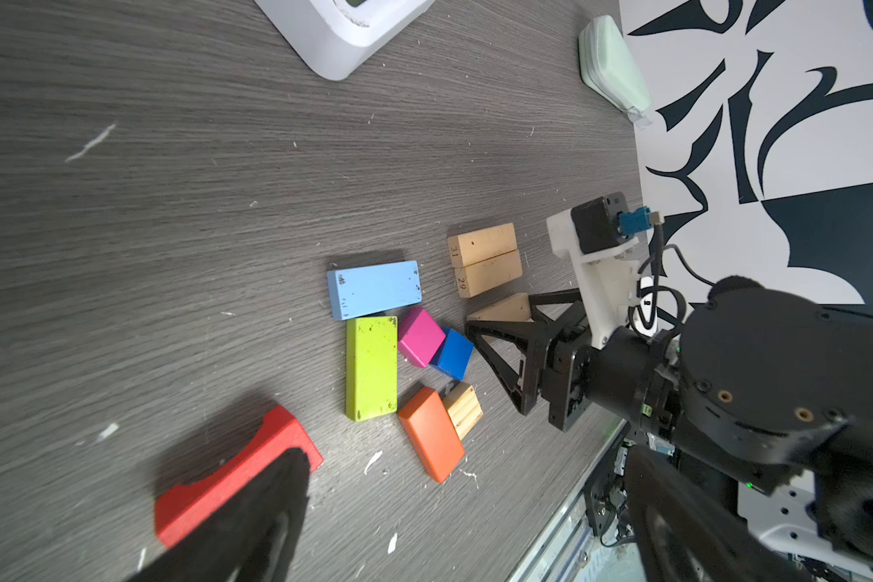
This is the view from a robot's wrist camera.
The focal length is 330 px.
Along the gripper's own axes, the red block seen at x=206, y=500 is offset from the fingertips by 10.7 cm to the left, 5.2 cm down and 2.5 cm forward.
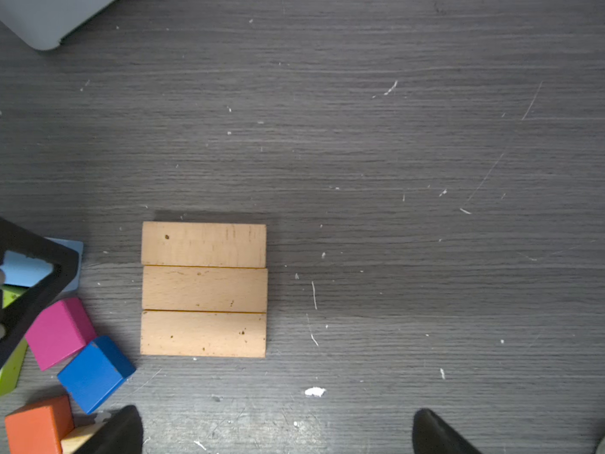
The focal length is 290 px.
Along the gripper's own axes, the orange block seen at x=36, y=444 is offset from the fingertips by 14.2 cm to the left, 8.1 cm down and 4.5 cm forward.
